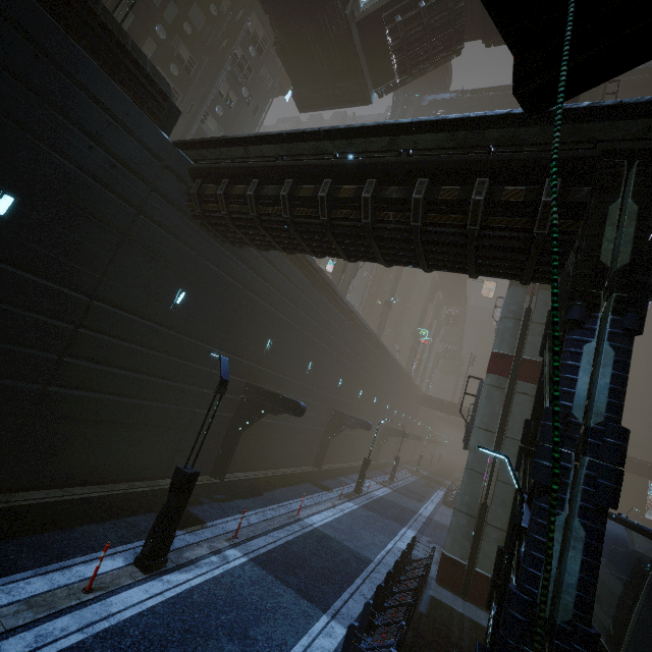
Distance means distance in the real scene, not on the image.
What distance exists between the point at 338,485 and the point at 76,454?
1741 cm

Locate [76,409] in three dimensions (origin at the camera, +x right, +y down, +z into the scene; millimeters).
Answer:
(-7921, 2640, 10367)

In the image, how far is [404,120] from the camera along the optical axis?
7.59 metres

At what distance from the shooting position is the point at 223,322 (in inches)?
603

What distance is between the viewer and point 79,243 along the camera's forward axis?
970 cm

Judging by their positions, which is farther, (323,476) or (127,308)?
(323,476)

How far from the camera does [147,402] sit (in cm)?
1253

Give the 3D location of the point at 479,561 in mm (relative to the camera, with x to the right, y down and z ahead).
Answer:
(6147, 9456, 13070)

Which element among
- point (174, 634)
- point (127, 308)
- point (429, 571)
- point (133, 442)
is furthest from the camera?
point (429, 571)

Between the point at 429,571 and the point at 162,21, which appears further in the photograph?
the point at 162,21

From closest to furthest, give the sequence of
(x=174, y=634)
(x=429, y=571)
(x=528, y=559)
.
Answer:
(x=528, y=559), (x=174, y=634), (x=429, y=571)

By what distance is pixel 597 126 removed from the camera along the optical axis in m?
6.30

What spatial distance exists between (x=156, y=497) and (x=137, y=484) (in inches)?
45.3

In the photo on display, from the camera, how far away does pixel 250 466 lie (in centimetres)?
1955

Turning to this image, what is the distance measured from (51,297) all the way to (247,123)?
25.1 m

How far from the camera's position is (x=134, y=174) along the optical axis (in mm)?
10594

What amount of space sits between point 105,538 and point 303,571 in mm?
6054

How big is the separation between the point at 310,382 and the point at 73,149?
60.3ft

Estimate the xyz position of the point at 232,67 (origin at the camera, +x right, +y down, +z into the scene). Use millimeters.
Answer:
(-6724, -18629, 23516)

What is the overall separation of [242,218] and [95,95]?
16.4 ft

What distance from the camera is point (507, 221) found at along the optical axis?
7.14 metres

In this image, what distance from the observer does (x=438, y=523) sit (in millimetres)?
23250

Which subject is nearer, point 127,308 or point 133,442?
point 127,308
